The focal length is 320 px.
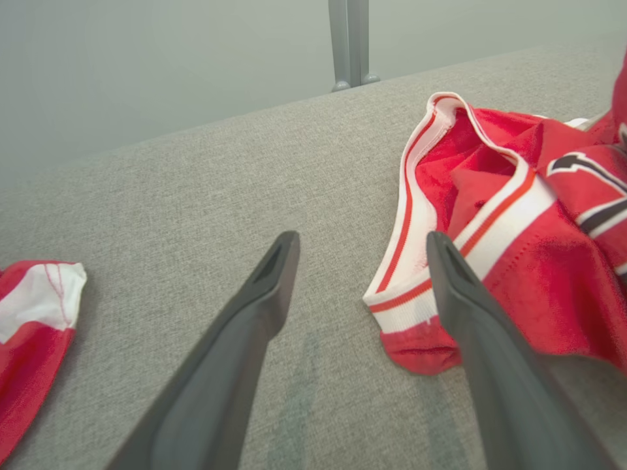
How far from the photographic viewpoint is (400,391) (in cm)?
12.9

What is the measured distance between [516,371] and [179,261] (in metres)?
0.173

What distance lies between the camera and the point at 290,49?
539 mm

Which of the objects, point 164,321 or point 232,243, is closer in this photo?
point 164,321

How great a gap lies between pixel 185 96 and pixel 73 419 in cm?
51.8

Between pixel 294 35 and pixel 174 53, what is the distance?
192mm

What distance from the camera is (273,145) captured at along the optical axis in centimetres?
25.8

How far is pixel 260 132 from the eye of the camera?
0.922ft

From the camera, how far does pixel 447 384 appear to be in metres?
0.127

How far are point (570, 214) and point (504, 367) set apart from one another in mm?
69

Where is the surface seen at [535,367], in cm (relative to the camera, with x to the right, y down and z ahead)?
(4.3, 2.6, 5.8)

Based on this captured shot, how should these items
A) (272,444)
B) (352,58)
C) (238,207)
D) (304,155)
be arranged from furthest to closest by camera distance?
(352,58) > (304,155) > (238,207) > (272,444)

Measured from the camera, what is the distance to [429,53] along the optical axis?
61.7cm

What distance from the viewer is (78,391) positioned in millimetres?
148

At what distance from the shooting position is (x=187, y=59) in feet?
1.661

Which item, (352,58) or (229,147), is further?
(352,58)

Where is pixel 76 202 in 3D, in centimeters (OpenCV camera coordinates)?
(-16.9, -2.3, 24.2)

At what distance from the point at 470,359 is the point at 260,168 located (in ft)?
0.647

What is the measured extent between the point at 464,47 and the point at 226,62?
1.593ft

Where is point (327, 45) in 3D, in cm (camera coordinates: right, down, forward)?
(2.5, -33.5, 55.1)

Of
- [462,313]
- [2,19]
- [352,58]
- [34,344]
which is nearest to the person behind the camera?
[462,313]

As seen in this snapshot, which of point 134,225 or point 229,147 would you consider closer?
point 134,225

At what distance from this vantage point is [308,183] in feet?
0.714
